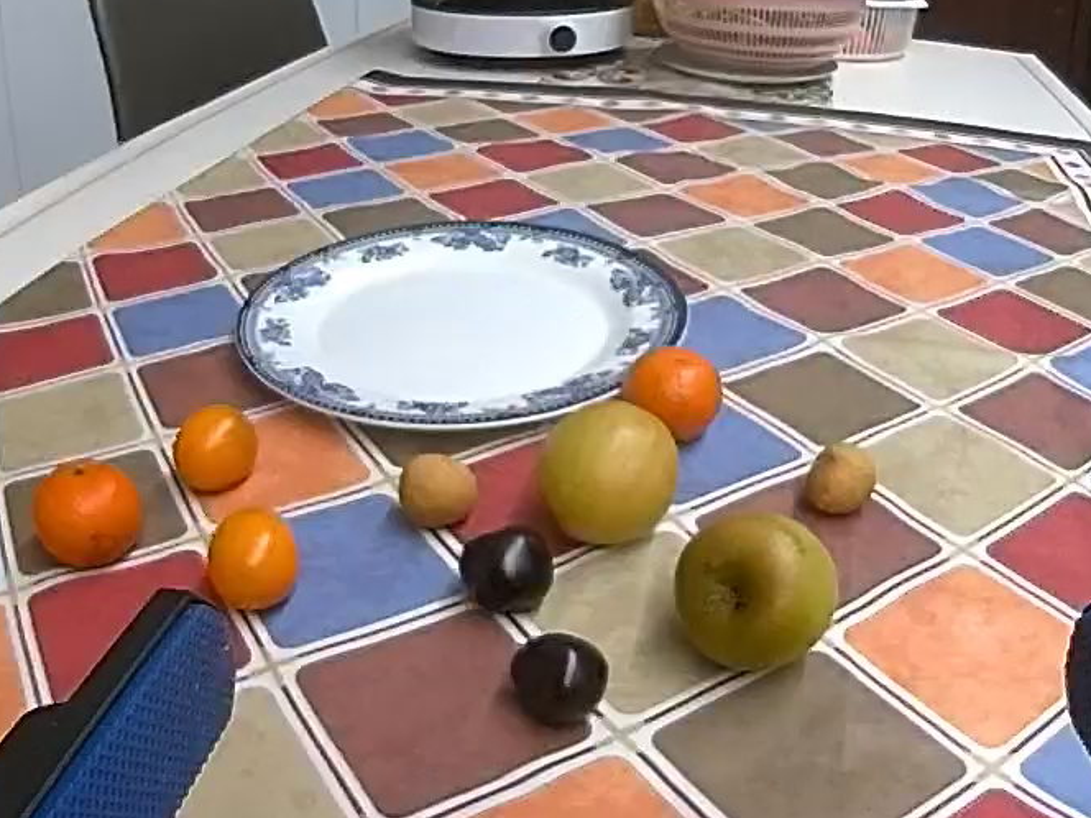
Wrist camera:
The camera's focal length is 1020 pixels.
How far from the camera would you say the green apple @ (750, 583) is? approximately 0.283 meters
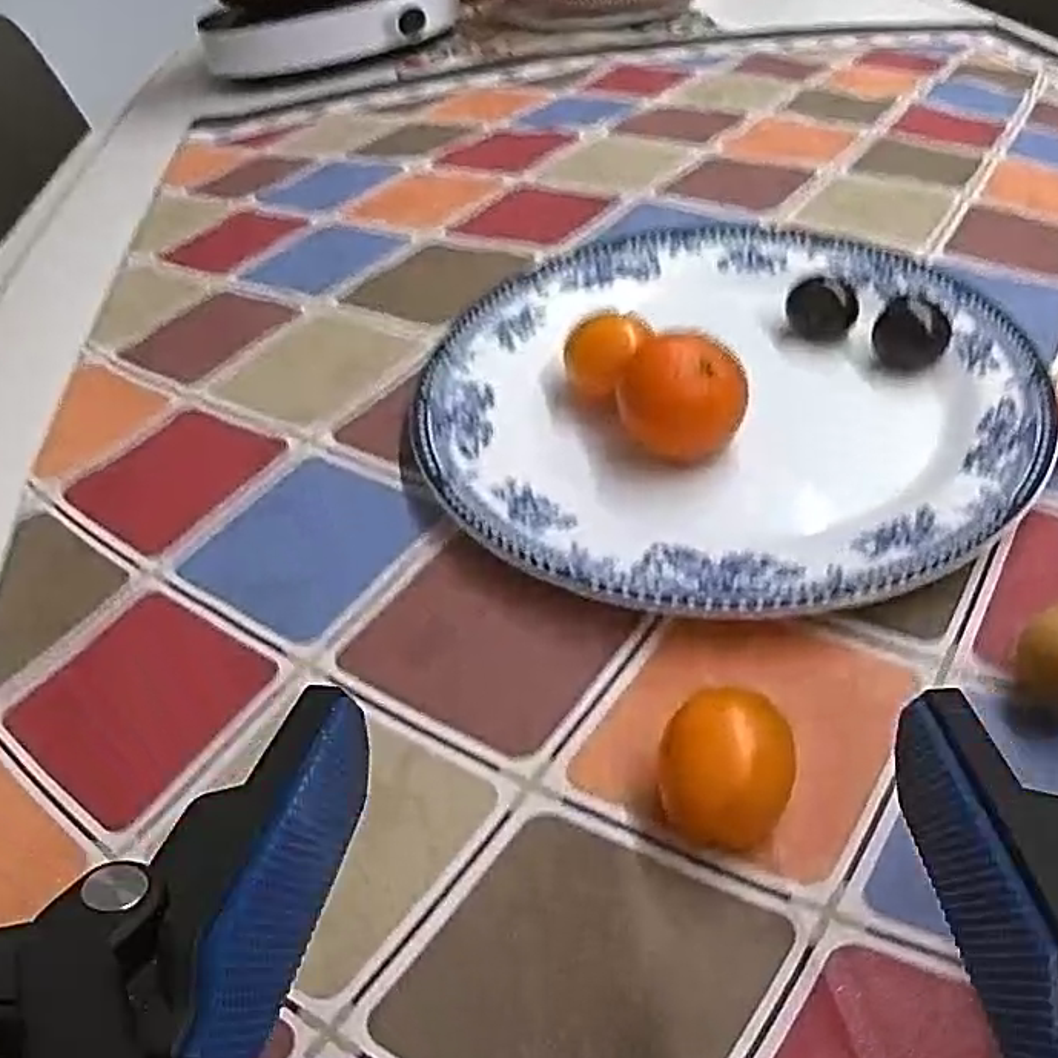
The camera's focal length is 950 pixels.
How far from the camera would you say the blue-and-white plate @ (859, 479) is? approximately 0.287 meters
